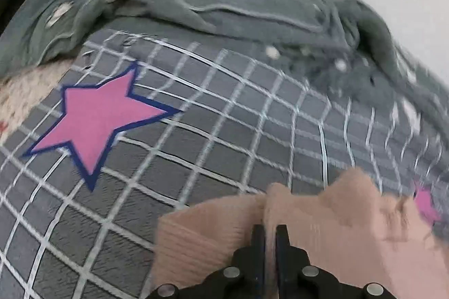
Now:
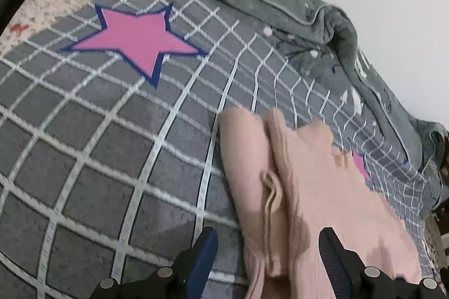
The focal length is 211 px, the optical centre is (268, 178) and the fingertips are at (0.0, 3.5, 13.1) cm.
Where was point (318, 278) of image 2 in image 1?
out of view
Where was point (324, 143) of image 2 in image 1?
[366, 204]
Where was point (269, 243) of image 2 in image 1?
out of view
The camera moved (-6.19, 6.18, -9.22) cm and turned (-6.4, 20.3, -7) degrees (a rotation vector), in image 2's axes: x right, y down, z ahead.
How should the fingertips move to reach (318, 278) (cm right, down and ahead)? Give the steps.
Match in image 1: out of view, so can't triangulate
Estimated depth: about 12.6 cm
Right of the camera: about 3.4 cm
Down from the camera: about 6.7 cm
From the fingertips = (right, down, depth) - fingertips = (3.4, 6.7, 12.6) - (0.0, 3.5, 13.1) = (3.4, 3.2, -0.5) cm
If I closed now, would that point be between the fingertips? no
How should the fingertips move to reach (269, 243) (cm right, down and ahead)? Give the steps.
Match in image 1: out of view, so can't triangulate
Estimated depth: about 13.0 cm
Right of the camera: about 0.1 cm
Down from the camera: about 4.2 cm
From the fingertips = (right, down, depth) - fingertips = (0.1, 4.2, 13.0) - (0.0, 3.5, 13.1) = (0.1, 0.7, -0.1) cm
If I closed now, would that point be between the fingertips? yes
